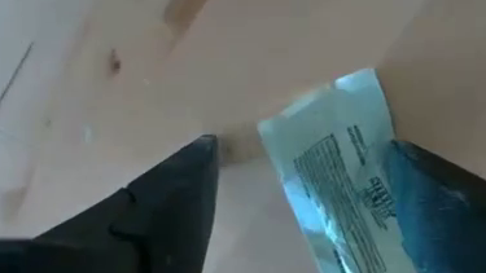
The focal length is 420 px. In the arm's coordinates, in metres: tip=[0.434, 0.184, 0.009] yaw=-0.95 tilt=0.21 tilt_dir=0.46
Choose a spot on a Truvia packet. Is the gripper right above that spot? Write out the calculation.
Truvia packet: pixel (329, 135)
Going straight down, the gripper lands at: (308, 155)
Error right in the picture ≈ 0.006 m
Error up in the picture ≈ 0.005 m
Picture right, in the arm's axes = (cos(yaw), sin(yaw)) = (cos(-0.95), sin(-0.95)) = (0.582, -0.813)
Picture up, in the arm's axes = (-sin(yaw), cos(yaw)) = (0.813, 0.582)
Move = error right × picture right + error up × picture up = 0.006 × (0.582, -0.813) + 0.005 × (0.813, 0.582) = (0.008, -0.002) m
Goal = tip + move = (0.434, 0.184) + (0.008, -0.002) = (0.442, 0.182) m
Length of the move = √(0.008² + (-0.002)²) = 0.008 m
Lined up (within 0.02 m)? 0.008 < 0.02, so yes
